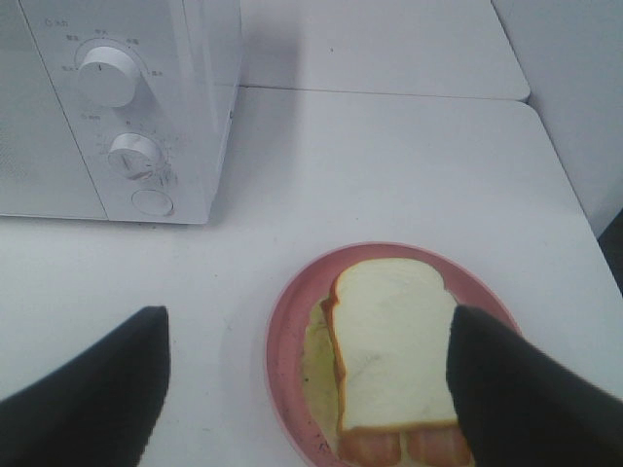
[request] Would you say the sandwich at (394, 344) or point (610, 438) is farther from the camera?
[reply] The sandwich at (394, 344)
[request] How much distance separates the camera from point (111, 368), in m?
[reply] About 0.087 m
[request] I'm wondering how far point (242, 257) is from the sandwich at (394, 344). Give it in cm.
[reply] About 17.3 cm
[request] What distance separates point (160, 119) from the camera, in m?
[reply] About 0.367 m
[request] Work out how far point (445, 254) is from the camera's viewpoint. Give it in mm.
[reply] About 475 mm
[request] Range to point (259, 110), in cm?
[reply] About 60.2 cm
